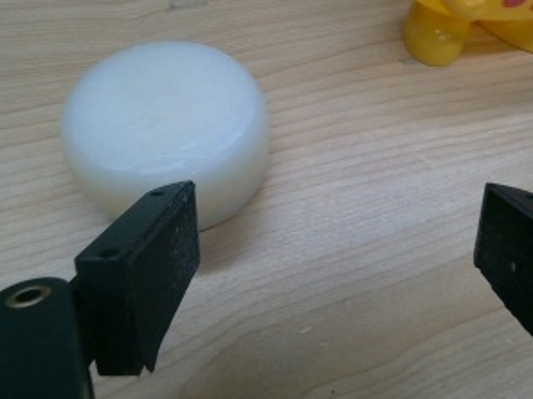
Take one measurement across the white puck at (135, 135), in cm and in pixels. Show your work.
Real size ≈ 6.3 cm
Edges: (62, 135), (269, 135)
Apparent size = 269 − 62 = 207 px
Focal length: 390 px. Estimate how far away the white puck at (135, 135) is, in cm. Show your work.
Distance from the camera = focal length × real size / apparent size = 390 × 6.3 / 207 = 11.9 cm
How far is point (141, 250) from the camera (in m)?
0.067
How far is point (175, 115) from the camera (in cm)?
11.9
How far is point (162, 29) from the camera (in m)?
0.197
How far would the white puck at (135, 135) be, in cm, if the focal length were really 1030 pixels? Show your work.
Distance from the camera = focal length × real size / apparent size = 1030 × 6.3 / 207 = 31.3 cm
